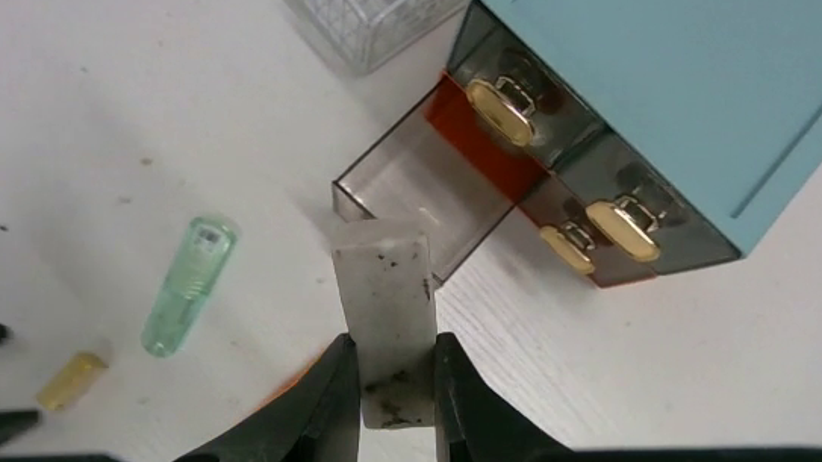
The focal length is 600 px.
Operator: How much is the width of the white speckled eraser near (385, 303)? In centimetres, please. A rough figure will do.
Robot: 2 centimetres.
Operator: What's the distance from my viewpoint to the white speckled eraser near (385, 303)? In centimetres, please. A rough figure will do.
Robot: 13 centimetres.
